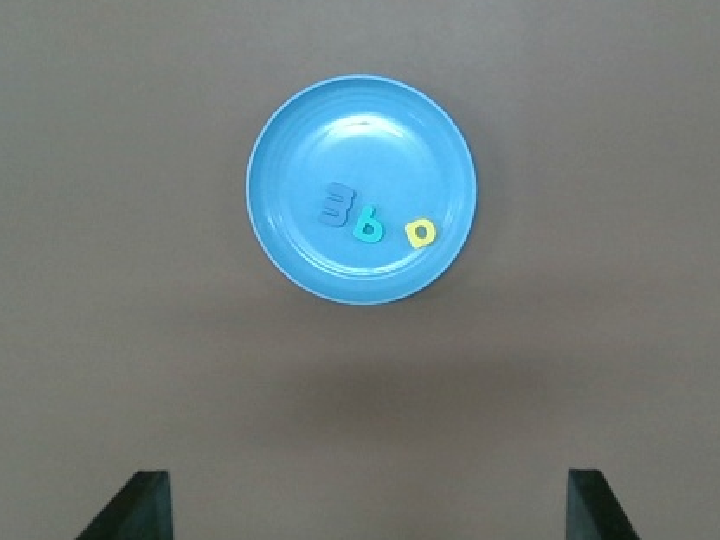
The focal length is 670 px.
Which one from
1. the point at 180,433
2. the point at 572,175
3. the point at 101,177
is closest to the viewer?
the point at 572,175

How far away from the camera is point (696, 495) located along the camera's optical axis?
632 mm

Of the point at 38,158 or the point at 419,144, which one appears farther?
the point at 38,158

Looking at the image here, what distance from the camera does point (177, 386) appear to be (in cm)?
65.4

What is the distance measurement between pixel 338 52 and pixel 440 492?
42.1 centimetres

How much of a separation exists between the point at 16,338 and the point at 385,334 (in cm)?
34.6

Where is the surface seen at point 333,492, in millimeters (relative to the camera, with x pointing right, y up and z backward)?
(-25, -213, -663)

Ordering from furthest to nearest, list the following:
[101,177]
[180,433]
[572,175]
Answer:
[180,433]
[101,177]
[572,175]

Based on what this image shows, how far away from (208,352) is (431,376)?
210 millimetres

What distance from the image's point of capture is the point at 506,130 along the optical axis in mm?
578

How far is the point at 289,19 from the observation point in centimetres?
57.5

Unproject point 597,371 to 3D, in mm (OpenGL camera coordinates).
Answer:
(222, -94, -615)

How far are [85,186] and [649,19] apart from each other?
1.708 ft

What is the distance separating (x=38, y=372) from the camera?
66.3 centimetres

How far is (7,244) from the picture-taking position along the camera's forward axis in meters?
0.640

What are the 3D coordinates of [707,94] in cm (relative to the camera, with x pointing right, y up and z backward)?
(30.4, 15.4, -55.5)

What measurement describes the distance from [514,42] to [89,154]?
391 mm

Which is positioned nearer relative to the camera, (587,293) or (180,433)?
(587,293)

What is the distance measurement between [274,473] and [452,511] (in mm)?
176

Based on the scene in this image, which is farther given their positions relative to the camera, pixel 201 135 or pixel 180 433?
pixel 180 433

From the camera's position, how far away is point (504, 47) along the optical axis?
56.3 cm

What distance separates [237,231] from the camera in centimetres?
61.8

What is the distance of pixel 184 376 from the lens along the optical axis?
2.136ft
